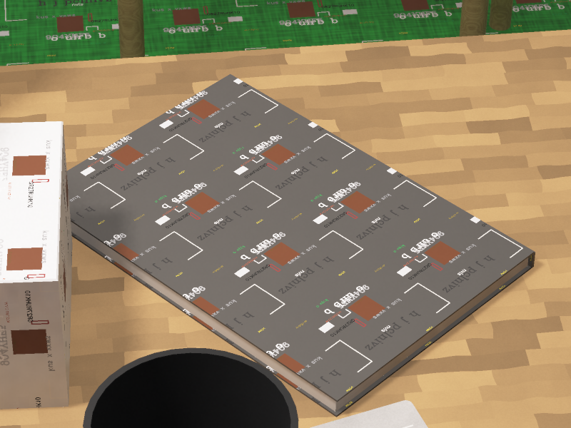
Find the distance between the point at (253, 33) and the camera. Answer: about 253.4 cm
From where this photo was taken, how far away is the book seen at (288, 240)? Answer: about 98.0 cm
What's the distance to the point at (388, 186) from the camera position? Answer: about 101.4 cm
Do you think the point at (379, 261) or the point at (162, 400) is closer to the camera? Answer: the point at (162, 400)
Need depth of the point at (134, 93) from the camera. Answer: about 109.0 cm
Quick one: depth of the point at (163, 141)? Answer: about 104.0 cm
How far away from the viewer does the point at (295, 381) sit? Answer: about 91.5 cm
